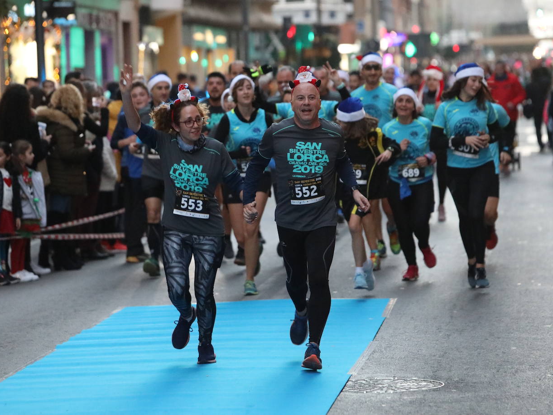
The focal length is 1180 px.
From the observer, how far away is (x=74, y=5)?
18.3 metres

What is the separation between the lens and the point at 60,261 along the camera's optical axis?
1307 cm

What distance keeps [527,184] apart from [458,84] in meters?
10.7

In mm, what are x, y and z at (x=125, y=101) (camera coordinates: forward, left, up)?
(7698, 988, 691)

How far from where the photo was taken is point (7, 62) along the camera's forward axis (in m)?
26.7

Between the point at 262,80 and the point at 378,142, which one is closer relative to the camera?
the point at 378,142

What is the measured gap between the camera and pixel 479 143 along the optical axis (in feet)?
34.1

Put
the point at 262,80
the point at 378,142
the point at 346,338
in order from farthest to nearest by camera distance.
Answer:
1. the point at 262,80
2. the point at 378,142
3. the point at 346,338

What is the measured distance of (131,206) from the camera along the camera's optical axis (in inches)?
522

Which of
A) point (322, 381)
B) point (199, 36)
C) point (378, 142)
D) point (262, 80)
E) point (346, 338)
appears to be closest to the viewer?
point (322, 381)

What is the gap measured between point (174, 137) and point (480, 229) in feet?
12.5

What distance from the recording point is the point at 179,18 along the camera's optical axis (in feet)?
146

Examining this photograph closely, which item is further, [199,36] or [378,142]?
[199,36]

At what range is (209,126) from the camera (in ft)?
41.9

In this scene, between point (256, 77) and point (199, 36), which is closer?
point (256, 77)

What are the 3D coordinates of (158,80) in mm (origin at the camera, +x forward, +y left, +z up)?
(12760, 1280, 1370)

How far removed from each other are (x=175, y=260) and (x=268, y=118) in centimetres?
400

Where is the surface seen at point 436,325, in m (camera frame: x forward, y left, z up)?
(8.99, -1.22, -0.90)

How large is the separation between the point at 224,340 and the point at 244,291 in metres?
2.25

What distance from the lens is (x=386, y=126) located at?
463 inches

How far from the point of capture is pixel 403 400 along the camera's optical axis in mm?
6679

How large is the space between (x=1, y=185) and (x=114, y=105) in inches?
106

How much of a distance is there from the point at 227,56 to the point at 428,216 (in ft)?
143
